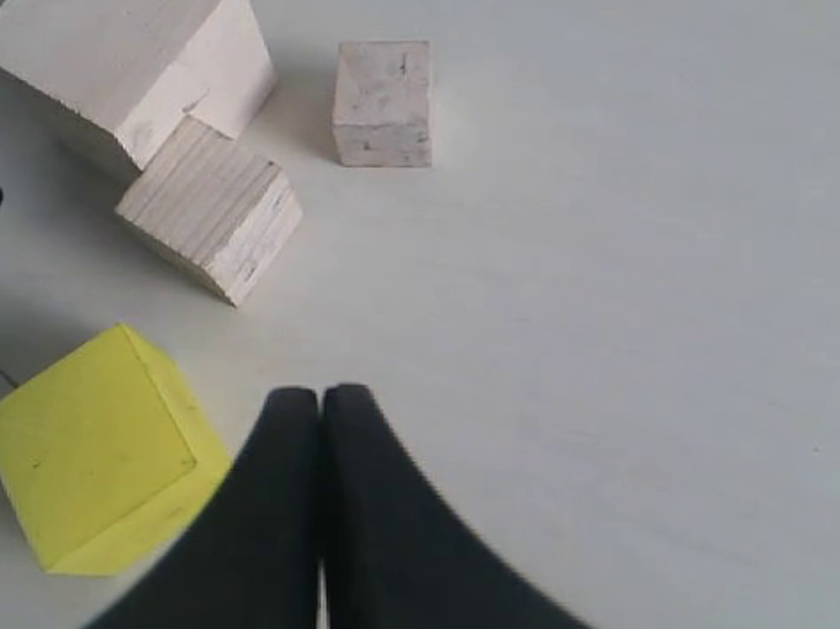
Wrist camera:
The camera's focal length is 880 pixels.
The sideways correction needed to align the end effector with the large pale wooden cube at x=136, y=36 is 6.5 cm left.
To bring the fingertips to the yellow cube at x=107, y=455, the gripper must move 6.7 cm left, 10.8 cm down and 14.8 cm forward.
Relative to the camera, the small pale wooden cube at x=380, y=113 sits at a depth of 35.3 cm.
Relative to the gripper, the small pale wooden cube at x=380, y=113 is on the right.
